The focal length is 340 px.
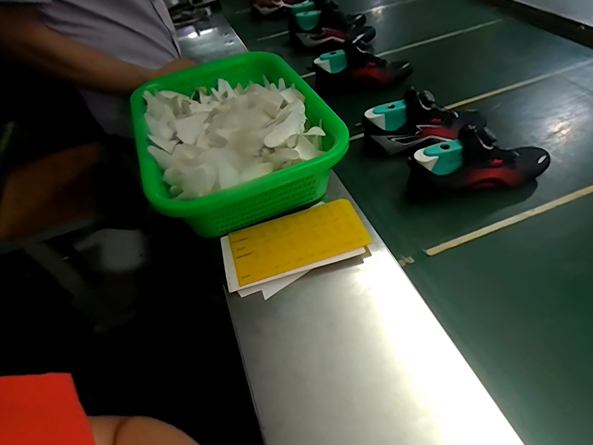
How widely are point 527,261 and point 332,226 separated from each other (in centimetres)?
28.4

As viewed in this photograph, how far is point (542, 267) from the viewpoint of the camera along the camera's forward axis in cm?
48.4

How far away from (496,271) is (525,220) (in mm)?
105

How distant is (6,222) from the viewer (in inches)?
35.82

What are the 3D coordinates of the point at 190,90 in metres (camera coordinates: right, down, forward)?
(-0.221, -0.275, 0.709)

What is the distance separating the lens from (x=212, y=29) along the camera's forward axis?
132.8cm

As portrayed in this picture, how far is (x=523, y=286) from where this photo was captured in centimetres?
47.3

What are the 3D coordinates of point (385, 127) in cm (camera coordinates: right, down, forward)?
(16.4, -17.5, 62.7)

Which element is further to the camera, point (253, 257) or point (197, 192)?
point (253, 257)

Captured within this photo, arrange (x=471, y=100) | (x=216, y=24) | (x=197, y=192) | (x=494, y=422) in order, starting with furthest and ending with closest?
1. (x=216, y=24)
2. (x=471, y=100)
3. (x=197, y=192)
4. (x=494, y=422)

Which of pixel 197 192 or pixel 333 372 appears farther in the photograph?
pixel 197 192

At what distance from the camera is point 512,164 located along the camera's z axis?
0.54 m

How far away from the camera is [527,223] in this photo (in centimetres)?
52.1

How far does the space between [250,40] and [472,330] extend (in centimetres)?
127.8

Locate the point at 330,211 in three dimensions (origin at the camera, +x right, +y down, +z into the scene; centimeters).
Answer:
(5.2, -1.6, 51.9)

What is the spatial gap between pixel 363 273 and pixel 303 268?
8.2 centimetres

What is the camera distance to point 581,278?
47.0cm

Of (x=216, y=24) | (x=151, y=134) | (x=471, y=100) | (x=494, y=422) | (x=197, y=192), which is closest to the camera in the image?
(x=494, y=422)

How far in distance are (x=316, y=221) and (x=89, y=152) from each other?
809mm

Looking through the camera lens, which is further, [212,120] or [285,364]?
[212,120]

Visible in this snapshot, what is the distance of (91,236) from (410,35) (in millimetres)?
1427

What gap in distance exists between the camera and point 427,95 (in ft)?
1.96

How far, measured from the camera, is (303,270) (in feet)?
1.53
